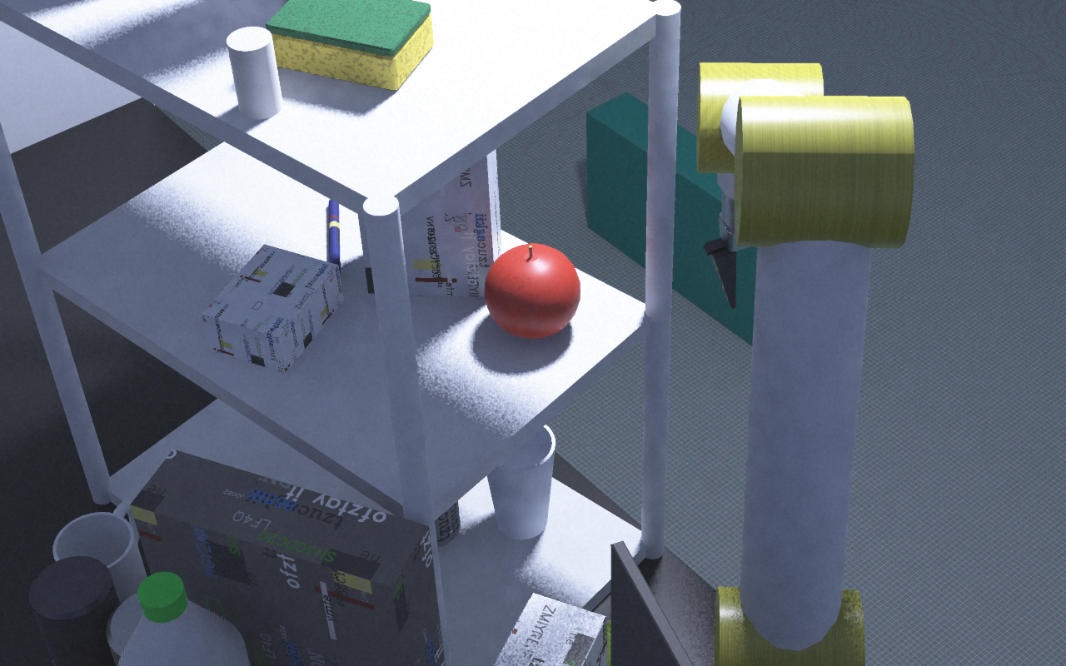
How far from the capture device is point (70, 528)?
1418 mm

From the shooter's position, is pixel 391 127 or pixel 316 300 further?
pixel 316 300

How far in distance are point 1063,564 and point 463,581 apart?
144.4 centimetres

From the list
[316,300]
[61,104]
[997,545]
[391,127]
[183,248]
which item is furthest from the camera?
[997,545]

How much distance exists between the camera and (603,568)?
4.740 feet

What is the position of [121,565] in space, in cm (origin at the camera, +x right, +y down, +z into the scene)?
(-35.1, 19.8, 138.9)

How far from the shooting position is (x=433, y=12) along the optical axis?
110.4cm

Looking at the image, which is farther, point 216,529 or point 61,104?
point 61,104

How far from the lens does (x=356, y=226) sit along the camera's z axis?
4.515ft

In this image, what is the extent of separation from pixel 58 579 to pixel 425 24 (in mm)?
576

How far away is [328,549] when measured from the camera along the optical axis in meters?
1.101

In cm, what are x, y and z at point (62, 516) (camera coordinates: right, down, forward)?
(-44.2, 17.3, 153.5)

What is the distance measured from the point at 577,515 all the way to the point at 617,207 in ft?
5.468

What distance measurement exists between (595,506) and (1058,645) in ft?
4.068

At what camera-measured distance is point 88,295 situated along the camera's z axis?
1.321 meters

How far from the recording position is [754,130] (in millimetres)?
968

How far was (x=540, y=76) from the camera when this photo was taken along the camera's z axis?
104.3 cm
